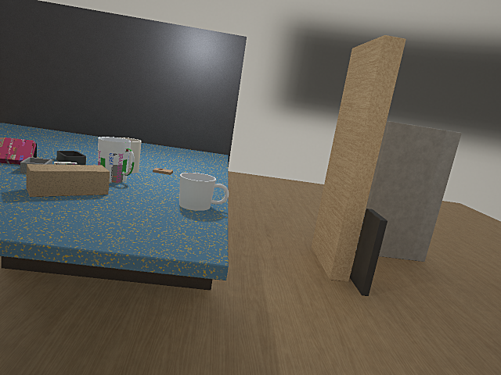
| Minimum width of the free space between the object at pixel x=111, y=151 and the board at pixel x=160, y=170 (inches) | 6 |
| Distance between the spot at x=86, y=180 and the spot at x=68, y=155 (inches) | 17 |
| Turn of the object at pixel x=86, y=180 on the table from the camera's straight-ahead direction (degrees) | 51 |
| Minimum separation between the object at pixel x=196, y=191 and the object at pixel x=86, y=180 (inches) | 7 |
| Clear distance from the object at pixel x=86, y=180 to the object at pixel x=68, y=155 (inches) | 10 |
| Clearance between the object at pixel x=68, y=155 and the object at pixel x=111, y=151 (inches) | 6 |
